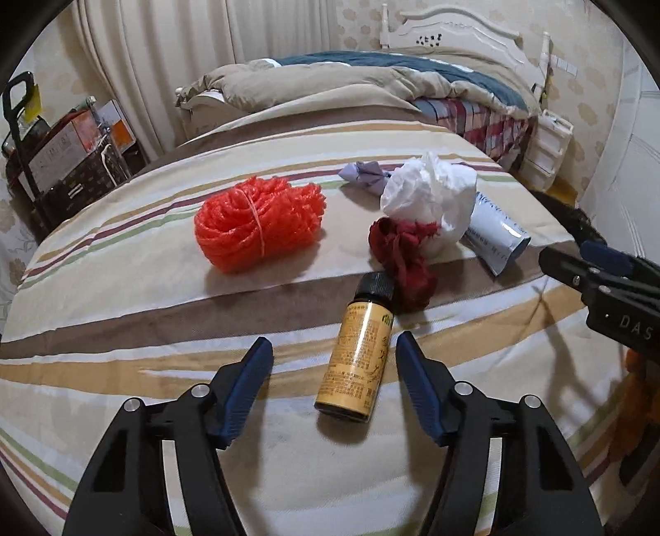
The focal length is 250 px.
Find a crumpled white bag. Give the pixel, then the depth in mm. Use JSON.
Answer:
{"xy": [429, 198], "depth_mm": 125}

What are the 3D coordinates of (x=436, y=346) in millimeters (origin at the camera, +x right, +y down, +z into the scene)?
(54, 36, 119)

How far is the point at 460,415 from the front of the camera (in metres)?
0.064

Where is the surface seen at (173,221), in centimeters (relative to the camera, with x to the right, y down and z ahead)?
(-14.5, -5.1, 19.6)

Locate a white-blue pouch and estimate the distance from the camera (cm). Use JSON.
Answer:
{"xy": [495, 235], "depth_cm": 13.7}

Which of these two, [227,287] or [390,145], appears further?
[390,145]

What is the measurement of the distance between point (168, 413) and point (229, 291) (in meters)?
0.093

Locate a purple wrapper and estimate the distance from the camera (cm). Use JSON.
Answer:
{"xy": [365, 172], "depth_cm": 18.0}

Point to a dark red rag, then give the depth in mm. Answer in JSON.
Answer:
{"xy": [402, 256], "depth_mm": 122}

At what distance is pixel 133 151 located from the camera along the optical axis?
1.128 metres

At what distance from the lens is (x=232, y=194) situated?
0.130 meters

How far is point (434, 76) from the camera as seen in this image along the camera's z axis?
17.05 inches

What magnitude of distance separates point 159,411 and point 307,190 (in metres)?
0.141

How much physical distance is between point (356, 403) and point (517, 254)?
0.448 feet

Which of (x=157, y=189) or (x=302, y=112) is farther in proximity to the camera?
(x=302, y=112)

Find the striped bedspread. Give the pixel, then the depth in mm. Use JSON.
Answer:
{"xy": [123, 289], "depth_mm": 152}

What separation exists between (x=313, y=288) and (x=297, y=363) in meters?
0.045

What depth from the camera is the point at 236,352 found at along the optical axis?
123 millimetres

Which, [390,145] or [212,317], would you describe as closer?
[212,317]

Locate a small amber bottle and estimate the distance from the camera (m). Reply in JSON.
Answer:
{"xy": [357, 358], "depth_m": 0.097}

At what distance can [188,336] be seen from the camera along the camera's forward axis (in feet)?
0.421

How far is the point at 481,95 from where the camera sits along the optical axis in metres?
0.533

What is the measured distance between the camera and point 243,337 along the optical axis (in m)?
0.128
